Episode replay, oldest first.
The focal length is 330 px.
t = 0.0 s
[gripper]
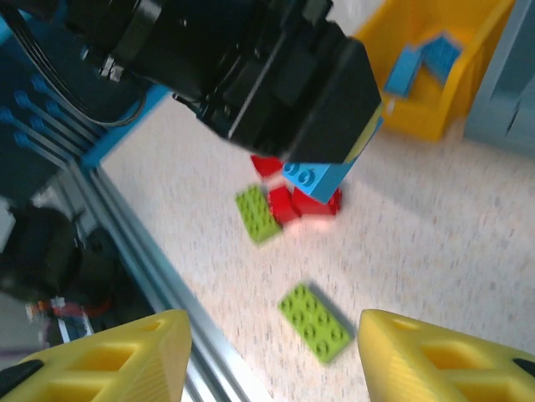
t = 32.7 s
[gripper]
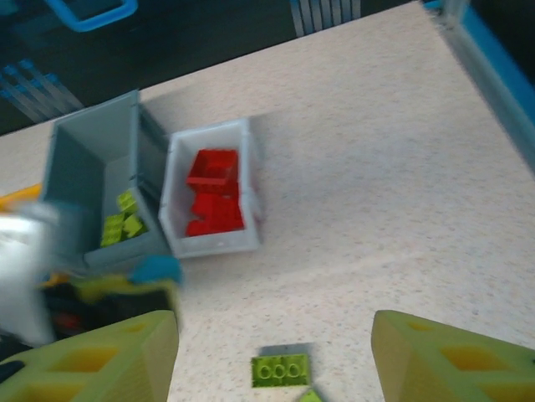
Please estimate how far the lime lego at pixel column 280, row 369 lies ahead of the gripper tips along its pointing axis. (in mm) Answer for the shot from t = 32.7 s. 173
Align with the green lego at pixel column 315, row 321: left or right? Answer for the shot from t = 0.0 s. right
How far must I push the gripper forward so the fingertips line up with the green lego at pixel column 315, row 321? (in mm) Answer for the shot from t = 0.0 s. 134
